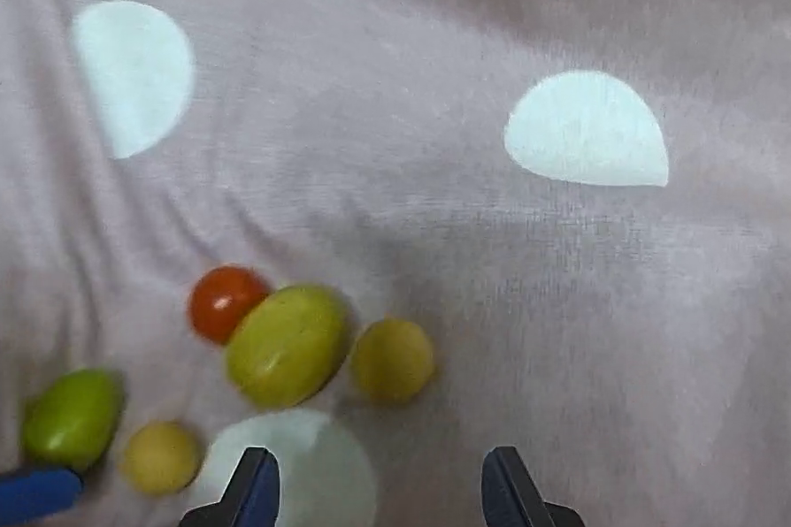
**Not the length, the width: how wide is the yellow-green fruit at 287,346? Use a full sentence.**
Measured across, the yellow-green fruit at 287,346 comes to 45 millimetres.

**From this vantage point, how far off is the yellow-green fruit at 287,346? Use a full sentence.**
Relative to the camera, the yellow-green fruit at 287,346 sits at a depth of 173 millimetres.

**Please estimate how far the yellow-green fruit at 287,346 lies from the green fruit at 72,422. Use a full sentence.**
The distance of the yellow-green fruit at 287,346 from the green fruit at 72,422 is about 91 millimetres.

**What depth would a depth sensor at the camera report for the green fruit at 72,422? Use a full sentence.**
The range from the camera to the green fruit at 72,422 is 178 millimetres.

